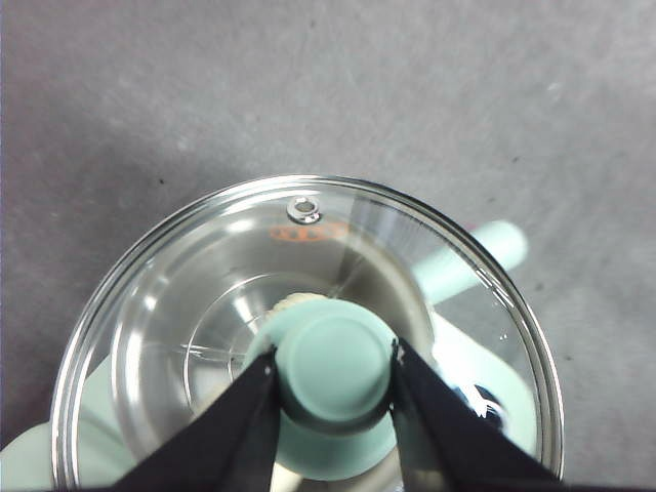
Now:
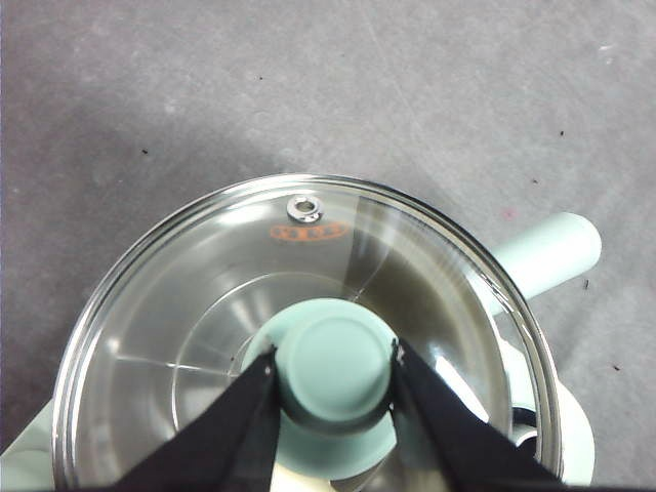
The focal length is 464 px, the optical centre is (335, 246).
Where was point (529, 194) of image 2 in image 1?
[488, 211]
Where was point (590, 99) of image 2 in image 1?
[540, 130]
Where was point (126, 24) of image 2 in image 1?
[146, 78]
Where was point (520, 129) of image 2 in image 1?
[479, 157]
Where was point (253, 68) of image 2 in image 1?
[252, 111]
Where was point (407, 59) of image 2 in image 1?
[381, 101]
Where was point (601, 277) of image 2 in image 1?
[552, 280]
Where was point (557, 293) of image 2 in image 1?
hidden
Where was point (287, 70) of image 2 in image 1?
[280, 112]
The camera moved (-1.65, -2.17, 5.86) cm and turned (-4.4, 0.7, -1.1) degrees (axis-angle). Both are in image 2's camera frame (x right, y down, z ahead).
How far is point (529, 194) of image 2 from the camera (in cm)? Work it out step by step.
In image 1: (488, 211)
Lens distortion: small
Without the rotation = (488, 211) rotated by (4.4, -0.7, 1.1) degrees = (484, 178)
Parallax in x = 484 − 529 = -45 px
Pixels from centre = 484 − 335 = 149 px
Depth = (focal length × move right − pixels from centre × move ahead) / parallax = (464 × (-1.65) − 149 × 5.86) / (-45) = (-765.6 − 873.14) / (-45) = -1638.74 / (-45) = 36.4 cm
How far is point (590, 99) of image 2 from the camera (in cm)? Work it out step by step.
In image 1: (540, 130)
Lens distortion: small
Without the rotation = (540, 130) rotated by (4.4, -0.7, 1.1) degrees = (540, 96)
Parallax in x = 540 − 590 = -50 px
Pixels from centre = 540 − 335 = 205 px
Depth = (focal length × move right − pixels from centre × move ahead) / parallax = (464 × (-1.65) − 205 × 5.86) / (-50) = (-765.6 − 1201.3) / (-50) = -1966.9 / (-50) = 39.3 cm
